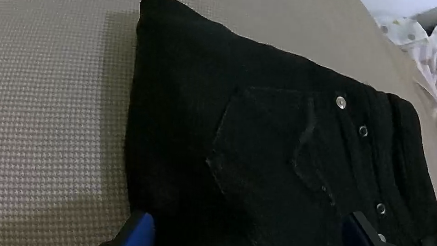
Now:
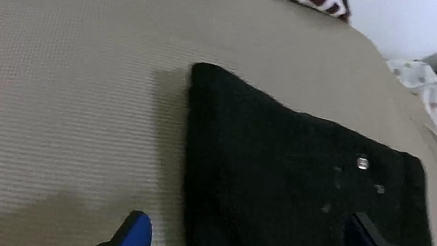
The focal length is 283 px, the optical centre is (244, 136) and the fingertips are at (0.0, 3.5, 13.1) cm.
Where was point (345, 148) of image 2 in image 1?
[323, 86]
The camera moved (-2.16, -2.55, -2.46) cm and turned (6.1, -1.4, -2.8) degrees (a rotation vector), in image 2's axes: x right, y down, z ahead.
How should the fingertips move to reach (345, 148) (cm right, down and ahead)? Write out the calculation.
Same point in image 1: (323, 86)
Lens distortion: too large to triangulate
Estimated depth ≈ 25.1 cm
Right of the camera ≈ 9.4 cm
Down from the camera ≈ 1.1 cm
From the fingertips = (right, down, depth) − fingertips = (9.4, 1.1, 25.1) − (0.0, 3.5, 13.1) = (9.4, -2.4, 12.0) cm
Between the fingers? no
